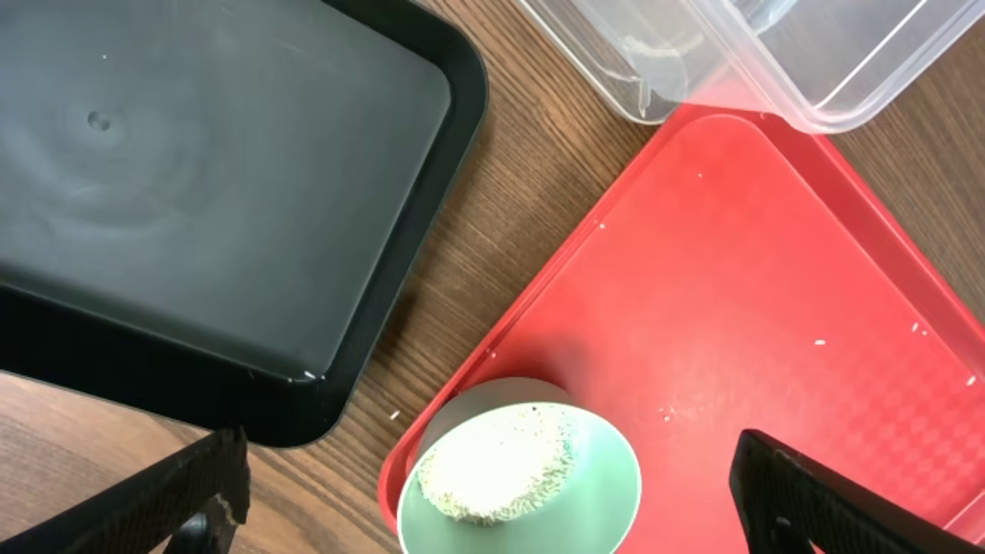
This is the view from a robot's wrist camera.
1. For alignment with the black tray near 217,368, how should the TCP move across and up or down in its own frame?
12.9 cm to the left, 6.8 cm down.
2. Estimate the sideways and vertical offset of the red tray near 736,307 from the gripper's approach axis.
13.6 cm to the right, 6.4 cm down.
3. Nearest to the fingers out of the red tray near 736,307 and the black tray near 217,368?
The black tray.
